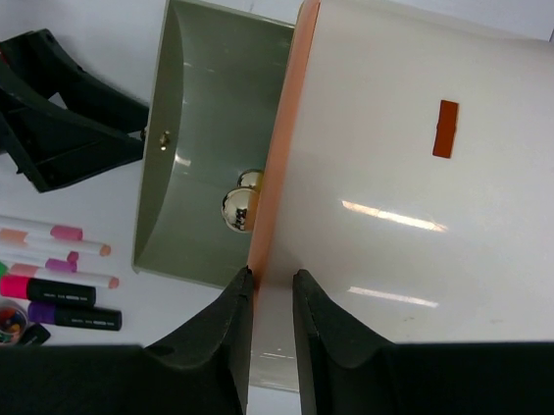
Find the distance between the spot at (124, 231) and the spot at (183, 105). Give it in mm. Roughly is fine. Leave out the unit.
151
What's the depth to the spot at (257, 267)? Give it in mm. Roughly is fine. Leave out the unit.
149
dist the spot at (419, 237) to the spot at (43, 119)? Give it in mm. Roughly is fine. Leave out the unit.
272
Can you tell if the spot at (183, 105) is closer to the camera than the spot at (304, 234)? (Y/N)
N
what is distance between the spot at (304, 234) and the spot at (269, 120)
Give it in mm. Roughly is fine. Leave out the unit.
251
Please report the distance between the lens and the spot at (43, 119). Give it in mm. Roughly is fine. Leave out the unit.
281
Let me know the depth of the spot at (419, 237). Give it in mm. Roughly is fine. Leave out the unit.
150
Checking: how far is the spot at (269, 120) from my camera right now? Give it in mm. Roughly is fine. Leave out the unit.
379
